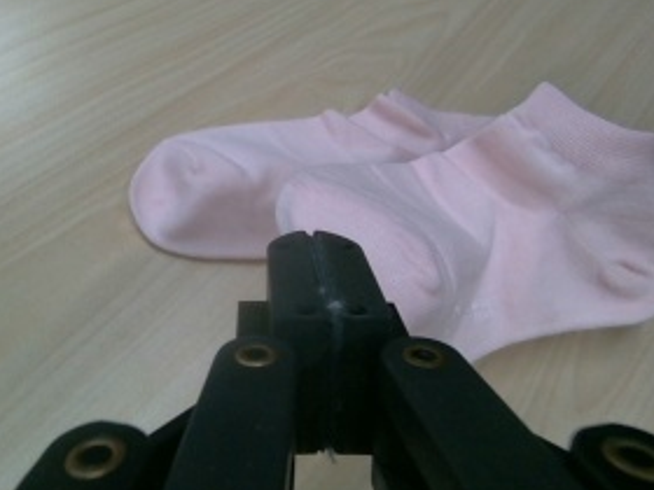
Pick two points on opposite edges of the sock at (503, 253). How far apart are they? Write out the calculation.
Real size ≈ 7.8 cm
Opposite edges: (463, 141), (534, 336)
Apparent size = √((534 - 463)² + (336 - 141)²) = 208 px
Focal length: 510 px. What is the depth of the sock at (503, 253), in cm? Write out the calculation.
Depth = focal length × real size / apparent size = 510 × 7.8 / 208 = 19.1 cm
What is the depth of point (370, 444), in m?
0.080
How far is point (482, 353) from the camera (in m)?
0.184
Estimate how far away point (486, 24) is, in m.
0.328
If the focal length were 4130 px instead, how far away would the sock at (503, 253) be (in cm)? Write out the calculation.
Depth = focal length × real size / apparent size = 4130 × 7.8 / 208 = 154.9 cm
